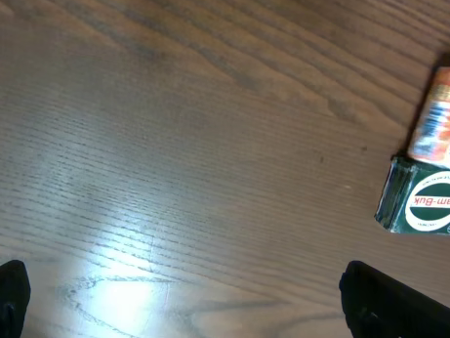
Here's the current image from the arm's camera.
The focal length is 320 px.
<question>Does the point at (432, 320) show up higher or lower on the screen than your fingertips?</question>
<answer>In the photo, the point at (432, 320) appears lower than the fingertips.</answer>
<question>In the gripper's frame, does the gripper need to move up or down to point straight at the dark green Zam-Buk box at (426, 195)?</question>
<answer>It's down in the gripper's frame.</answer>
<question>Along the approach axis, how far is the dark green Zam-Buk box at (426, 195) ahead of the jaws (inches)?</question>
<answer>6.0 inches forward.</answer>
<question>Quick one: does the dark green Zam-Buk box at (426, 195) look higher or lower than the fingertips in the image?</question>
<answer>The dark green Zam-Buk box at (426, 195) is higher in the image.</answer>
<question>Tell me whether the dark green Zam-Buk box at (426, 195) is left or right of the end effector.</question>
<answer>Should be right.</answer>
